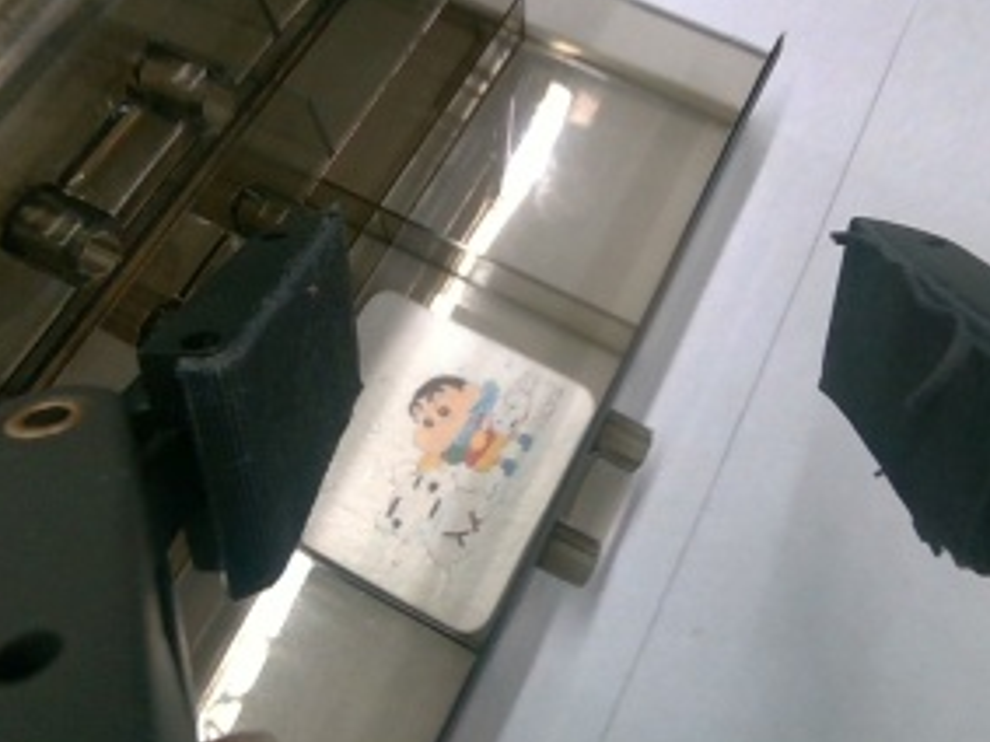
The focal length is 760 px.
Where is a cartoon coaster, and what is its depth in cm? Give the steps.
Position in the image: (467, 425)
Edge pixels: (367, 583), (488, 342)
Span in pixels = sqrt((488 - 367)^2 + (583 - 342)^2) = 270 px
Physical span ≈ 5.9 cm
Distance from the camera = focal length * physical span / span in pixels = 760 * 5.9 / 270 = 16.6 cm
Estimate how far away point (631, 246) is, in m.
0.19
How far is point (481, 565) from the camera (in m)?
0.16
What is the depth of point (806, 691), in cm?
15.1
